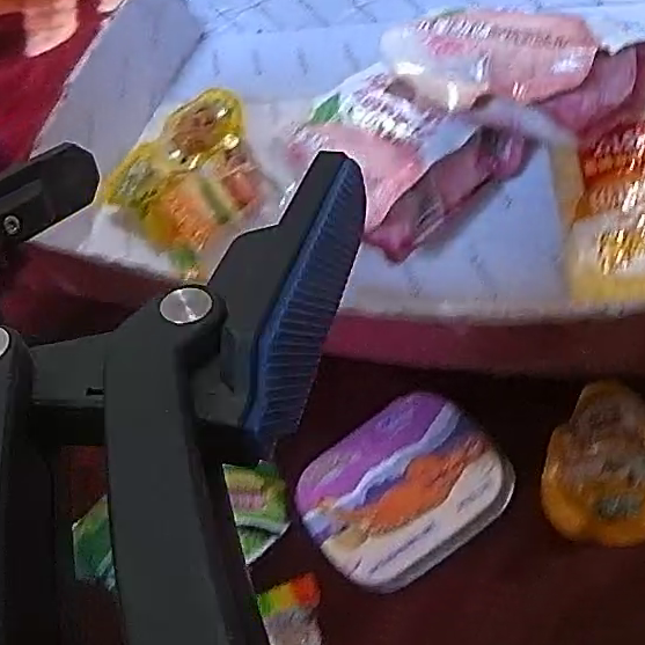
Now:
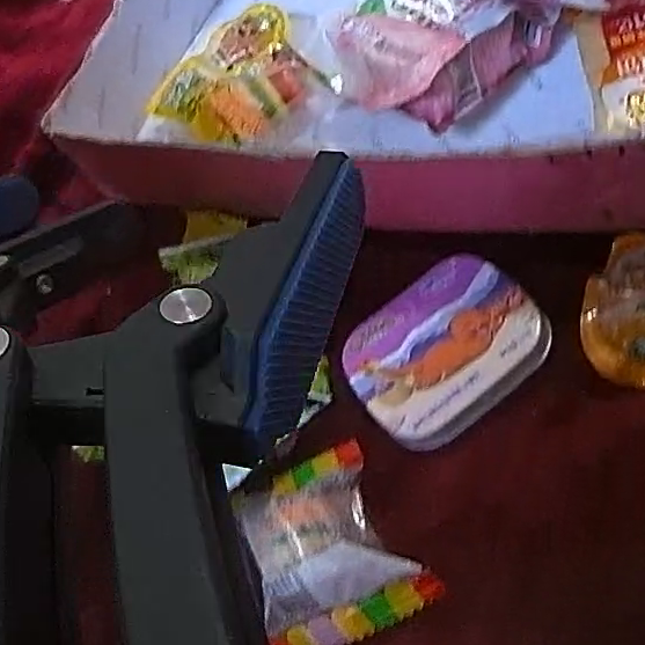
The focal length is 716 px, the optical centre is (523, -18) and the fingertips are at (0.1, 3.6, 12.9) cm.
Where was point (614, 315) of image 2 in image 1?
[578, 473]
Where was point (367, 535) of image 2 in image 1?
out of view
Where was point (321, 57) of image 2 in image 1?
[275, 163]
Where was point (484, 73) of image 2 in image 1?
[447, 193]
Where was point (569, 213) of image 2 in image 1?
[536, 355]
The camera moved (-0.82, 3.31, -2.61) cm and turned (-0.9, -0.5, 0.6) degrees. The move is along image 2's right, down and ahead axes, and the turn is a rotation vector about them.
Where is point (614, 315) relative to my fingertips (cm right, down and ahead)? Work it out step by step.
Match in image 1: (578, 473)
Lens distortion: too large to triangulate
Depth ≈ 18.2 cm
Right of the camera ≈ 2.5 cm
Down from the camera ≈ 9.2 cm
From the fingertips = (right, down, depth) - fingertips = (2.5, 9.2, 18.2) - (0.1, 3.6, 12.9) = (2.4, 5.6, 5.3) cm
Between the fingers? no
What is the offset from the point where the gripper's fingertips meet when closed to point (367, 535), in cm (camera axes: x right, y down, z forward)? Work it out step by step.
Match in image 1: out of view, so can't triangulate
Depth ≈ 14.4 cm
Right of the camera ≈ -4.1 cm
Down from the camera ≈ 14.6 cm
From the fingertips = (right, down, depth) - fingertips = (-4.1, 14.6, 14.4) - (0.1, 3.6, 12.9) = (-4.2, 11.0, 1.5) cm
Between the fingers? no
